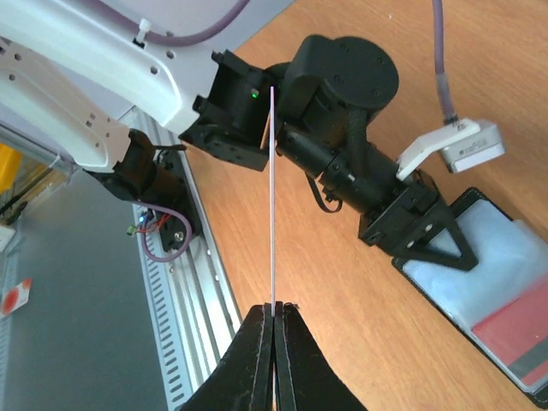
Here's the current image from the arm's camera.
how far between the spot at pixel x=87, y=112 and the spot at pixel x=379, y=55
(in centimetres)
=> 31.0 centimetres
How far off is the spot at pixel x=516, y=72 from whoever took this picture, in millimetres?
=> 371 millimetres
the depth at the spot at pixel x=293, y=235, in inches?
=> 16.7 inches
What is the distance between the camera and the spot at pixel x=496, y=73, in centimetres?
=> 38.3 centimetres
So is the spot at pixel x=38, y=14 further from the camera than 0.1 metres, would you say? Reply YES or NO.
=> YES
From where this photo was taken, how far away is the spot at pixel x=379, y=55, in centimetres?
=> 22.9 centimetres
